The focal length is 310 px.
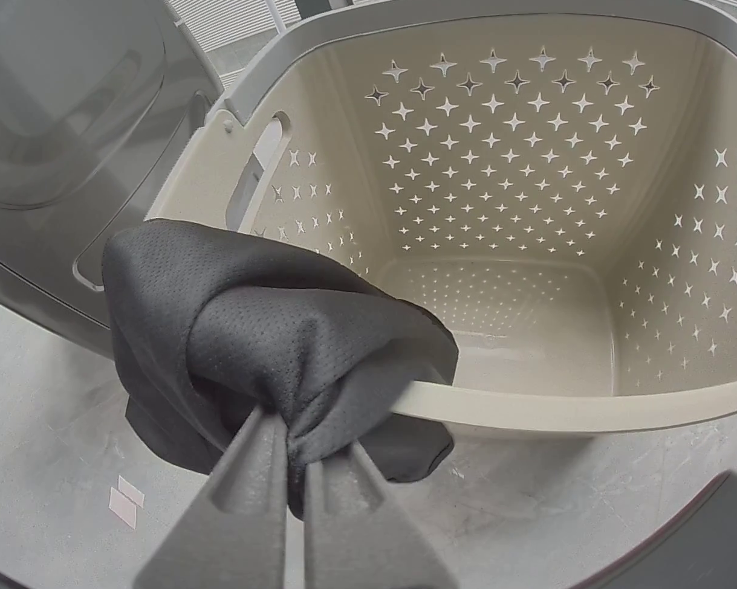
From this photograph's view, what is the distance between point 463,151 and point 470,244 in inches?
6.38

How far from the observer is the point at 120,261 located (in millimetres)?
84

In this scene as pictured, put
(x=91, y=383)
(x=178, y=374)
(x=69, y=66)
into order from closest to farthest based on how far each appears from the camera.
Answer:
(x=178, y=374) < (x=69, y=66) < (x=91, y=383)

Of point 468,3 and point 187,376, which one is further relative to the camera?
point 468,3

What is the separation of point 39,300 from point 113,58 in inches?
10.16

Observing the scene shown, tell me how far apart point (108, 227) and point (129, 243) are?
0.235 m

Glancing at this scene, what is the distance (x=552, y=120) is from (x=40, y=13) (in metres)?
0.475

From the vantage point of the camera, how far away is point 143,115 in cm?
24.4

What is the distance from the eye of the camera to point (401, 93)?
24.1 cm

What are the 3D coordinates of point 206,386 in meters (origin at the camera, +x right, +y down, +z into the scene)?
(-0.045, 0.028, 0.083)

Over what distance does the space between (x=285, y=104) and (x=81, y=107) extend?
205mm

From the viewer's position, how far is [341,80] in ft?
0.736

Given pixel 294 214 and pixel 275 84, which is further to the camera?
pixel 294 214

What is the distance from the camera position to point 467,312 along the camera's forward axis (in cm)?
43.6

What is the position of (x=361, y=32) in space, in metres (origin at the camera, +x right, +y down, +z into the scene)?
(0.005, -0.197, 0.190)

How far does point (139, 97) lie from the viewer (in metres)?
0.232

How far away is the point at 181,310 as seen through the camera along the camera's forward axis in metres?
0.079

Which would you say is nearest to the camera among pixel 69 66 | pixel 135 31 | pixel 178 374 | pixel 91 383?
pixel 178 374

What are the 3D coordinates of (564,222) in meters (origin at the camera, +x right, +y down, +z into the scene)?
(0.237, -0.075, 0.353)

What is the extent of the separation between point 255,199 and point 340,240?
14.7cm

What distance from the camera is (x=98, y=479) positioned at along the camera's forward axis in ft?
1.291

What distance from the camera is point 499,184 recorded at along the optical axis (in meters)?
0.326

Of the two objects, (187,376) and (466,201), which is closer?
(187,376)
